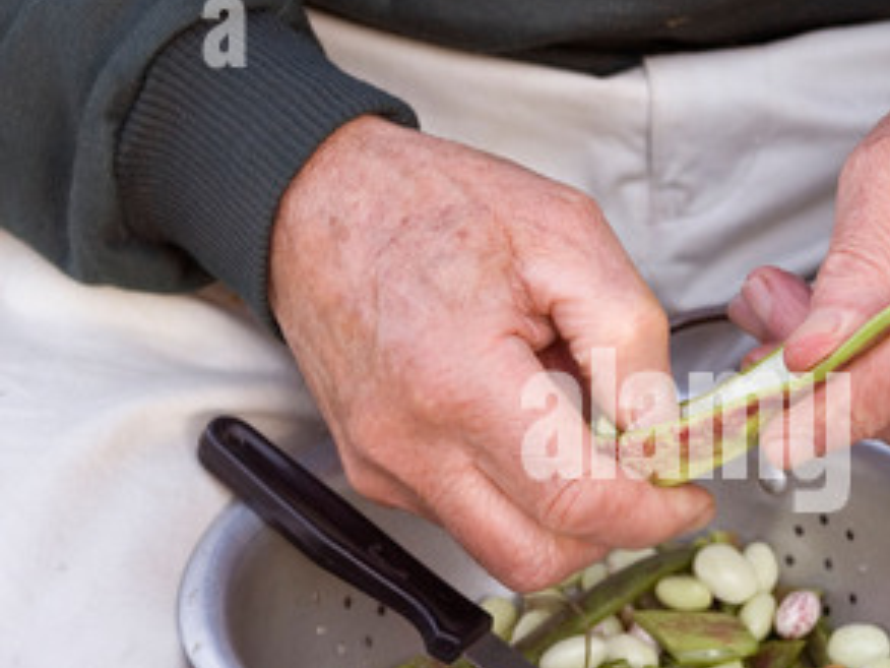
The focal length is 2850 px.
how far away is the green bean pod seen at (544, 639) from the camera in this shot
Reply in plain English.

About 912 mm.

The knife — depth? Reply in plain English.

Looks like 861 mm.

